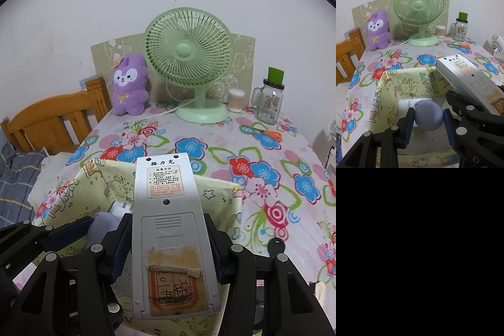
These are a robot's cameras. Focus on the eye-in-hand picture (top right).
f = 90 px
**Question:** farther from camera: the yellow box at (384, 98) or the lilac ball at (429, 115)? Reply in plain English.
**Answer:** Probably the yellow box.

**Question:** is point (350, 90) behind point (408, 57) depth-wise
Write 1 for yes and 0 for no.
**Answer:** 0

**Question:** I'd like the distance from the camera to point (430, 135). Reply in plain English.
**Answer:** About 173 mm from the camera.

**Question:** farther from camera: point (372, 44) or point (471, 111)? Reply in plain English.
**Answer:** Probably point (372, 44).

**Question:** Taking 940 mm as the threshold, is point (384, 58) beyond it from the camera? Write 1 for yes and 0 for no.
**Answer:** 0

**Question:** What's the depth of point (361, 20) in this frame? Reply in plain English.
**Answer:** The depth is 378 mm.

